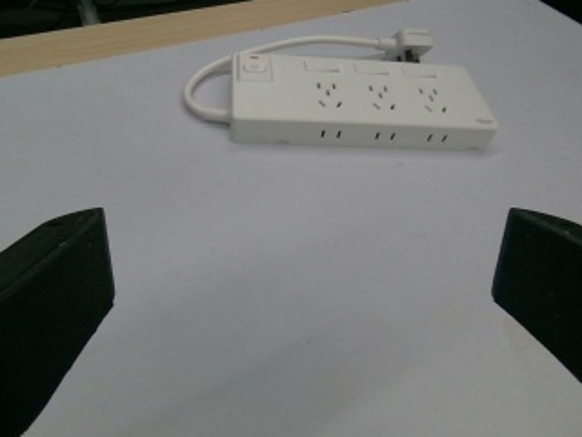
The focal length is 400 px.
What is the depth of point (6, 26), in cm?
161.0
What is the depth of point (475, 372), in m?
0.217
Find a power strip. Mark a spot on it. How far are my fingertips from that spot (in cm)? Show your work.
Where the fingertips would meet: at (310, 245), depth: about 11.4 cm
Power strip: at (310, 101), depth: about 31.1 cm
Forward = object depth - fingertip depth = 31.1 - 11.4 = 19.7 cm
Right of the fingertips: about 1.7 cm
Down from the fingertips: about -10.0 cm
Distance = sqrt(forward^2 + right^2 + down^2) = sqrt(19.7^2 + 1.7^2 + (-10.0)^2) = 22.2 cm
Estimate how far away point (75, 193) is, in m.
0.264
